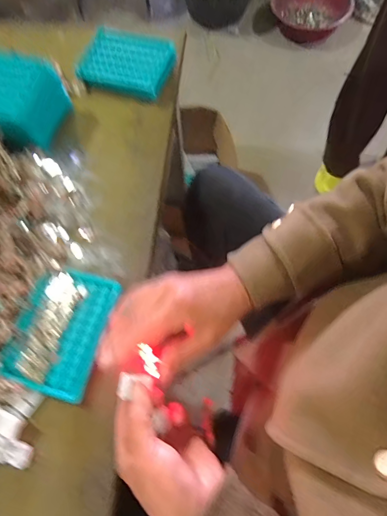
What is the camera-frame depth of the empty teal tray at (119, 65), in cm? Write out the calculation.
Edge pixels: (84, 51), (171, 74)
Real size parallel to the image plane ≈ 13.7 cm
Size in the image = √((171 - 84)² + (74 - 51)²) = 90 px
Focal length ≈ 330 px
Depth = focal length × real size / size in the image = 330 × 13.7 / 90 = 50.2 cm
